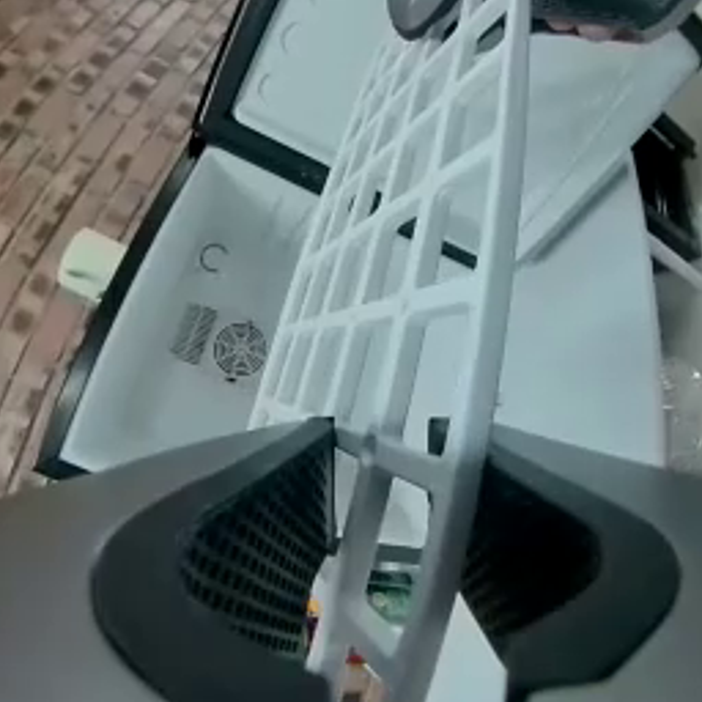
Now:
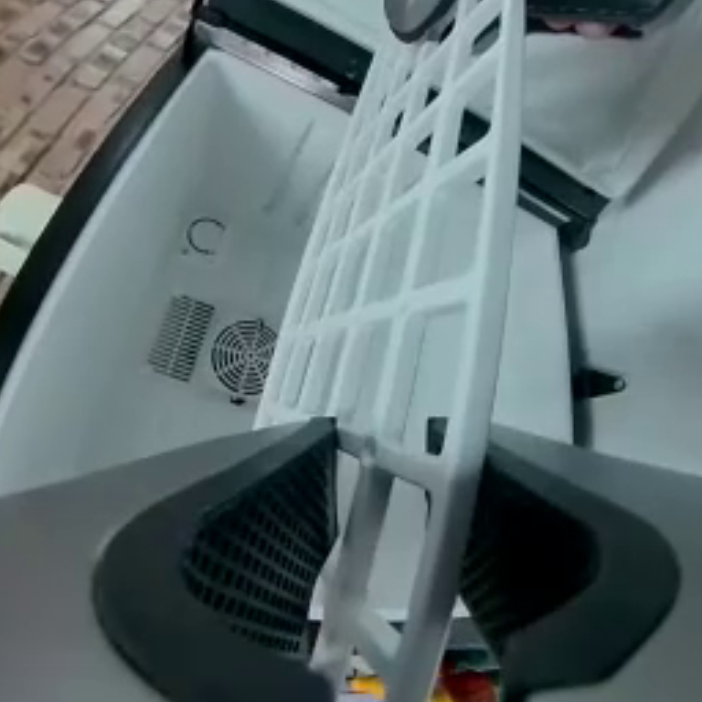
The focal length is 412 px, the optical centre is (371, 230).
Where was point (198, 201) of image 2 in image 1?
[209, 231]
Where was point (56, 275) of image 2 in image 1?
[114, 320]
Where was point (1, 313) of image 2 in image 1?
[84, 343]
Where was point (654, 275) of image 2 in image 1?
[535, 326]
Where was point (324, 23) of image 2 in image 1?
[282, 142]
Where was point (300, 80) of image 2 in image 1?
[271, 172]
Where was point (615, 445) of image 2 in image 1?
hidden
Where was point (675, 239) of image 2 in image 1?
[556, 302]
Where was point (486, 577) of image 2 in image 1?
on the gripper
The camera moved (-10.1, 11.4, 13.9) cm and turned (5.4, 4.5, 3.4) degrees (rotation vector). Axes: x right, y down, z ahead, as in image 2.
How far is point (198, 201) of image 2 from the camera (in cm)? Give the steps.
In image 1: (209, 231)
Lens distortion: small
Without the rotation = (209, 231) rotated by (-5.4, -4.5, -3.4) degrees = (171, 282)
Disparity in y = 282 - 201 = 81 px
Pixels from centre = 282 - 230 = 52 px
Depth = (focal length · move down - pixels from centre · move ahead) / disparity = (412 · 11.4 - 52 · 13.9) / 81 = (4696.8 - 722.8) / 81 = 3974 / 81 = 49.1 cm
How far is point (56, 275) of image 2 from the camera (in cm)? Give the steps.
In image 1: (114, 320)
Lens distortion: too large to triangulate
Depth ≈ 19.8 cm
